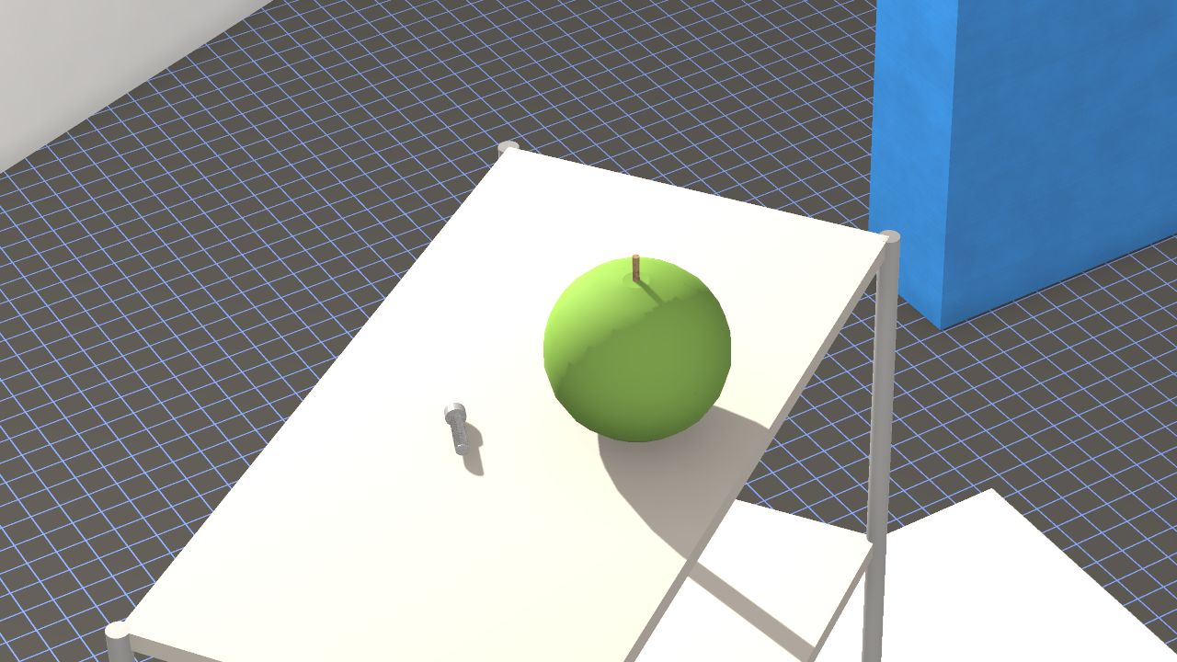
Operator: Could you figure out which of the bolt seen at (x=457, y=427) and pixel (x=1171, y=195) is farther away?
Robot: pixel (x=1171, y=195)
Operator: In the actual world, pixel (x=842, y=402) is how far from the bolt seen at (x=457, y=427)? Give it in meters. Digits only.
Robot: 2.40
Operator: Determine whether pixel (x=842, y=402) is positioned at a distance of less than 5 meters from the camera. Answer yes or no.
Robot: Yes
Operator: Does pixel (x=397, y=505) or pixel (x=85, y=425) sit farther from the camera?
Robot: pixel (x=85, y=425)
